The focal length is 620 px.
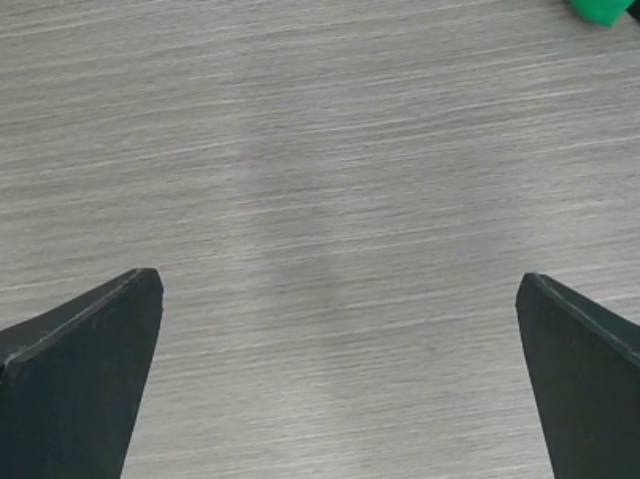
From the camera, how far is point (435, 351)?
0.348 metres

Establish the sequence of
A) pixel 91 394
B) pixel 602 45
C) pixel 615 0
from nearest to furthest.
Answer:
pixel 91 394
pixel 615 0
pixel 602 45

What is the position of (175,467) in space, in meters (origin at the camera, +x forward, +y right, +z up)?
(0.352, -0.080, -0.126)

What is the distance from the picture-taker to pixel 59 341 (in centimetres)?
10.2

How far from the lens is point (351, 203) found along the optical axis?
36.0 centimetres

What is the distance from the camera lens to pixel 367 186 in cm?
36.1

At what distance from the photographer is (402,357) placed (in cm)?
34.9

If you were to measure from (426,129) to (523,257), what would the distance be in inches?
3.65

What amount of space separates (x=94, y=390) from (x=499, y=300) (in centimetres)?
27.1

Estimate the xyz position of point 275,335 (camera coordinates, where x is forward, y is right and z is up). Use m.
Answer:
(0.356, -0.025, -0.054)

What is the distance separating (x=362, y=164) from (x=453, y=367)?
0.414ft

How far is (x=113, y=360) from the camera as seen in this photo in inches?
4.92

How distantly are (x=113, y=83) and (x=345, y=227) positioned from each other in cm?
16.8

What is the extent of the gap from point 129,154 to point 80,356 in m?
0.283

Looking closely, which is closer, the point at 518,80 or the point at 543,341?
the point at 543,341

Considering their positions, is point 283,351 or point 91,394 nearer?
point 91,394

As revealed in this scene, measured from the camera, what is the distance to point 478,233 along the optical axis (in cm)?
35.2

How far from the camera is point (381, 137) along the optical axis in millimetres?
363

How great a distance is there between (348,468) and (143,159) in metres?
0.213

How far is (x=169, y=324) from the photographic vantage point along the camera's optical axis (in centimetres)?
36.1

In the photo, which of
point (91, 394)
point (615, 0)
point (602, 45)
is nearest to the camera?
point (91, 394)

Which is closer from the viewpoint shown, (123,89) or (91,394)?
(91,394)

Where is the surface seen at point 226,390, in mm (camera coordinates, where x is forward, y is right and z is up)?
(355, -52, -85)
